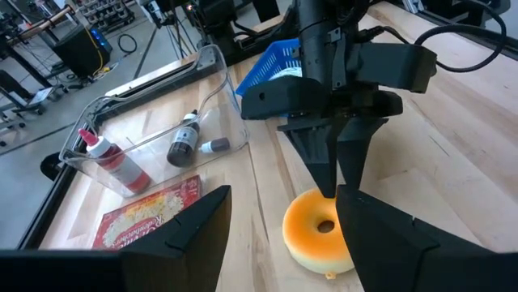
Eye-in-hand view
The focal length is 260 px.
### From the camera's view, can you rule out the donut being to the left of the pink-tipped bottle @ 117,163?
yes

### If you widened the canvas to add room next to the pink-tipped bottle @ 117,163 on the side away from the donut, which edge would you extend, right or left?
left

### If someone denied that the pink-tipped bottle @ 117,163 is farther from the camera than the donut, would they be right or wrong?
wrong

